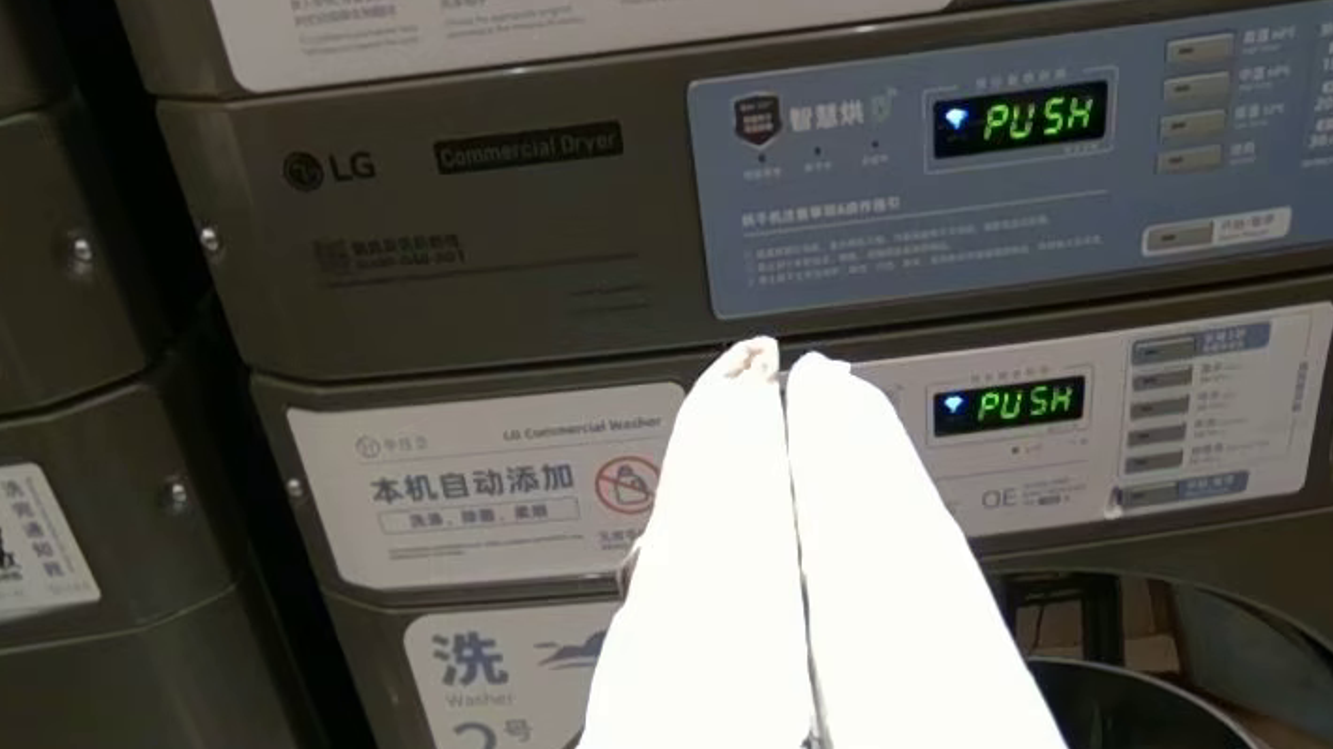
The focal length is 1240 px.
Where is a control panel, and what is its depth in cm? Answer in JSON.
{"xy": [1046, 141], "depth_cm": 49.9}
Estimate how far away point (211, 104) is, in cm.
49.7
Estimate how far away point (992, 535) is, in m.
0.603
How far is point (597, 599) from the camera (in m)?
0.624
